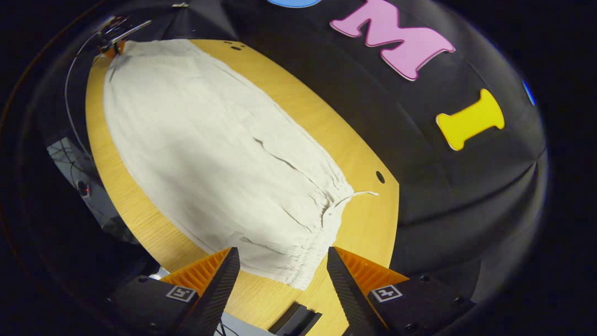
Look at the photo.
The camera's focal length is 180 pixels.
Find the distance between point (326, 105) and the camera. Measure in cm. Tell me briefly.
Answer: The camera is separated from point (326, 105) by 68.1 cm.
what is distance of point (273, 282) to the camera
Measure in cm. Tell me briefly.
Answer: Relative to the camera, point (273, 282) sits at a depth of 19.1 cm.
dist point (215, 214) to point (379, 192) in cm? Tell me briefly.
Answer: The segment joining point (215, 214) and point (379, 192) has a length of 49.5 cm.
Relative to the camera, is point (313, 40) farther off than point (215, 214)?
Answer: yes
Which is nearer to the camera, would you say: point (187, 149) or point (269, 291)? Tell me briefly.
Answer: Looking at point (187, 149) and point (269, 291), what sits nearer the lens is point (269, 291).
